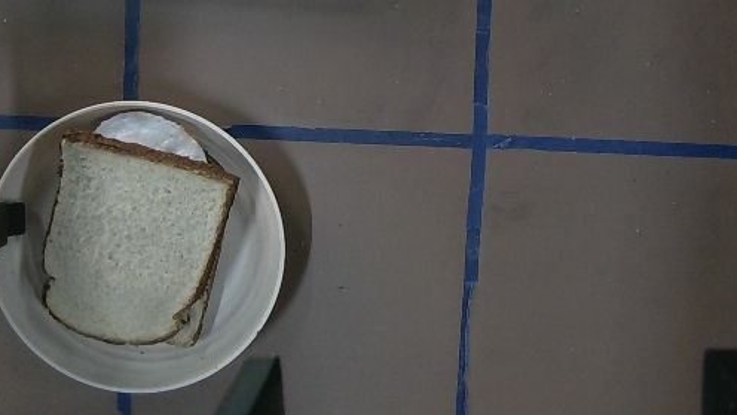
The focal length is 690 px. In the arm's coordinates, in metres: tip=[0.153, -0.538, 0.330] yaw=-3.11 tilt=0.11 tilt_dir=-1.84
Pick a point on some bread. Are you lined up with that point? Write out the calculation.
Bread: at (138, 219)
Where the gripper would land: (441, 197)
Gap right in the image ≈ -0.196 m
Gap up in the image ≈ -0.003 m
Image right, in the arm's axes = (cos(yaw), sin(yaw)) = (cos(-3.11), sin(-3.11)) = (-1.000, -0.032)
Image up, in the arm's axes = (-sin(yaw), cos(yaw)) = (0.032, -1.000)
Move = gap right × image right + gap up × image up = -0.196 × (-1.000, -0.032) + (-0.003) × (0.032, -1.000) = (0.196, 0.009) m
Goal = tip + move = (0.153, -0.538) + (0.196, 0.009) = (0.349, -0.529) m
Distance to move = √(0.196² + 0.009²) = 0.196 m
Lined up (within 0.02 m)? 0.196 ≥ 0.02, so no
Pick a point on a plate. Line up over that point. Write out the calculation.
Plate: at (247, 283)
Where the gripper would land: (441, 197)
Gap right in the image ≈ -0.137 m
Gap up in the image ≈ -0.055 m
Image right, in the arm's axes = (cos(yaw), sin(yaw)) = (cos(-3.11), sin(-3.11)) = (-1.000, -0.032)
Image up, in the arm's axes = (-sin(yaw), cos(yaw)) = (0.032, -1.000)
Move = gap right × image right + gap up × image up = -0.137 × (-1.000, -0.032) + (-0.055) × (0.032, -1.000) = (0.135, 0.059) m
Goal = tip + move = (0.153, -0.538) + (0.135, 0.059) = (0.288, -0.479) m
Distance to move = √(0.135² + 0.059²) = 0.147 m
Lined up already (within 0.02 m)? 0.147 ≥ 0.02, so no
